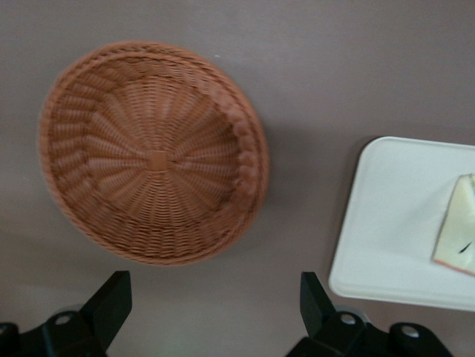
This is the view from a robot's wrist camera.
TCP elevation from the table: 10.3 inches
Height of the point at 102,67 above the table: 1.8 inches
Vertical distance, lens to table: 15.7 inches
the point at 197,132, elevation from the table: 0.7 inches
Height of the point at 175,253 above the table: 1.8 inches
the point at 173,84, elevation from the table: 0.6 inches
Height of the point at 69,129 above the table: 1.3 inches
